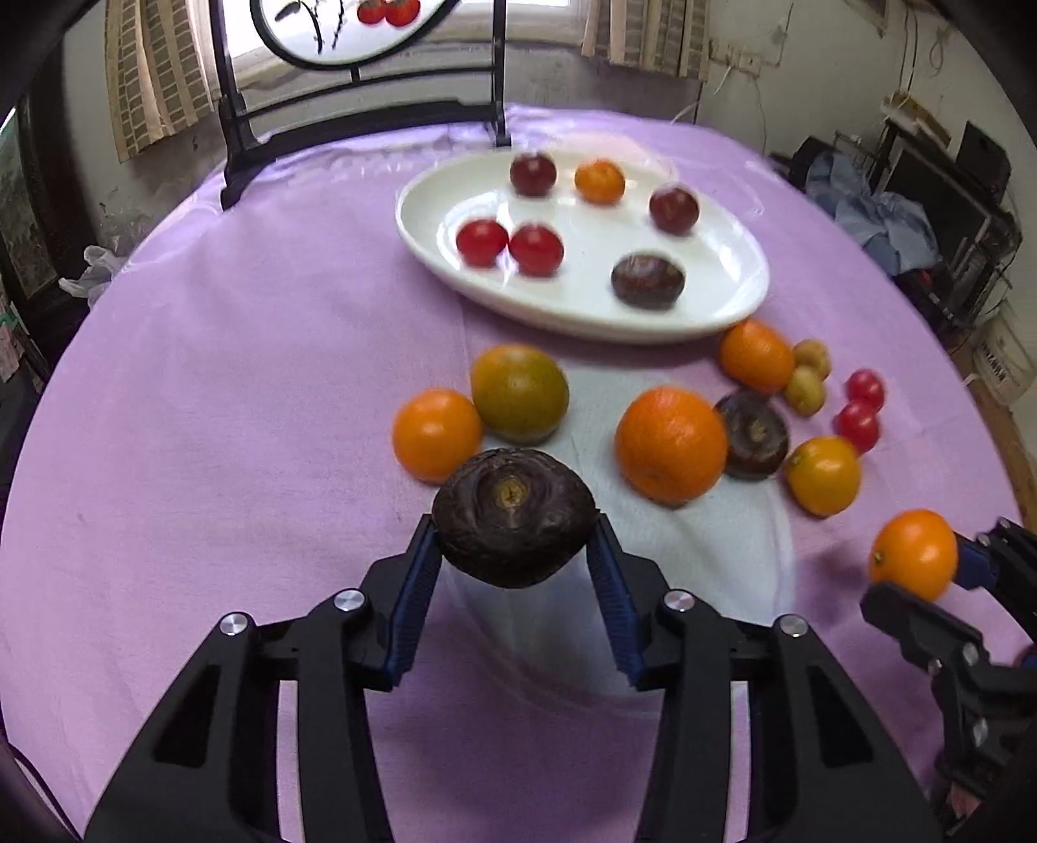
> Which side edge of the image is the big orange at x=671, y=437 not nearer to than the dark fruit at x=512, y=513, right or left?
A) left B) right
A
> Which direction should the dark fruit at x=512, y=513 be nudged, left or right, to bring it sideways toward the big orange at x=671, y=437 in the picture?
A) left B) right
B
